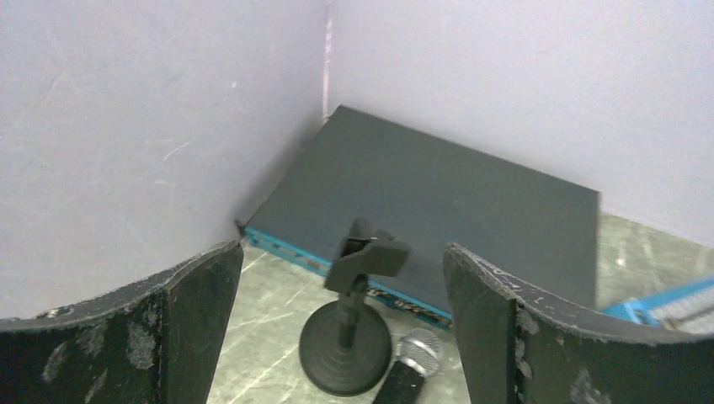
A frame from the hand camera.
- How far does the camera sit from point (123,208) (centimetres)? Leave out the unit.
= 32
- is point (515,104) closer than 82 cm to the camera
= yes
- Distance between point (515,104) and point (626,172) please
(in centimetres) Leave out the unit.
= 19
